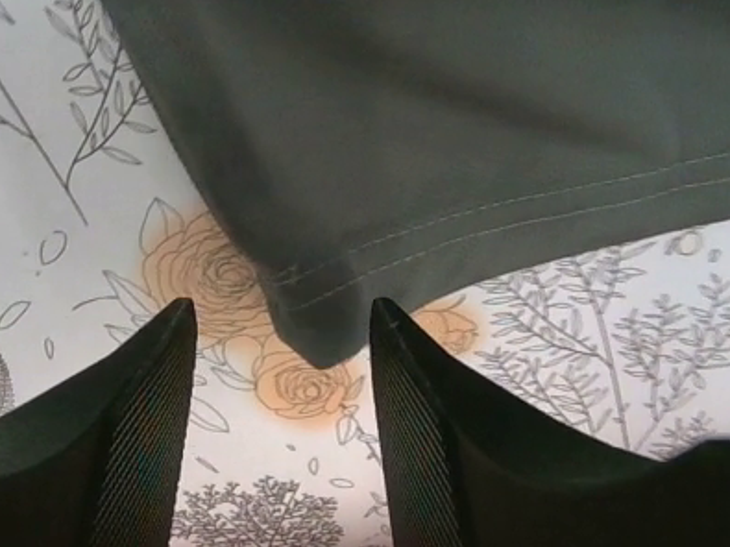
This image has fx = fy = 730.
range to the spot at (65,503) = 2.5 inches
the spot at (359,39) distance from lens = 5.7 inches
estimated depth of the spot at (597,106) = 6.3 inches
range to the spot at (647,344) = 8.1 inches
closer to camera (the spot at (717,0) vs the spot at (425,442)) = the spot at (425,442)
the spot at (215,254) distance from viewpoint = 6.8 inches
